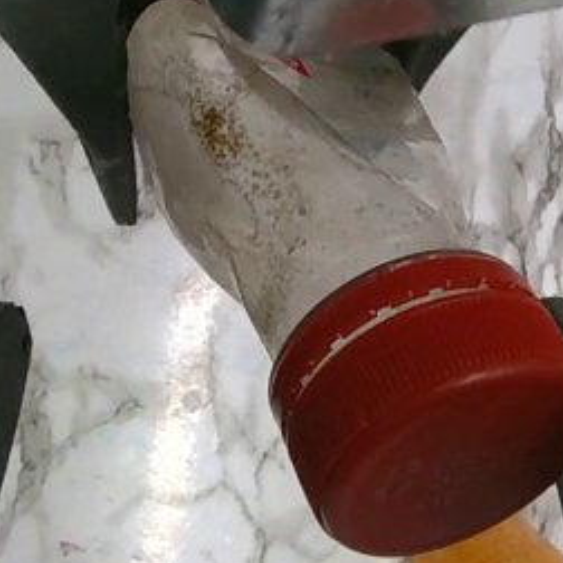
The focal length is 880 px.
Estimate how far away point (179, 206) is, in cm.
14.3
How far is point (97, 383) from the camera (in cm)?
39.0
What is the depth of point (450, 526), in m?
0.12
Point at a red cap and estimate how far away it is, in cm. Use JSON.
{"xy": [430, 392], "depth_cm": 9.6}
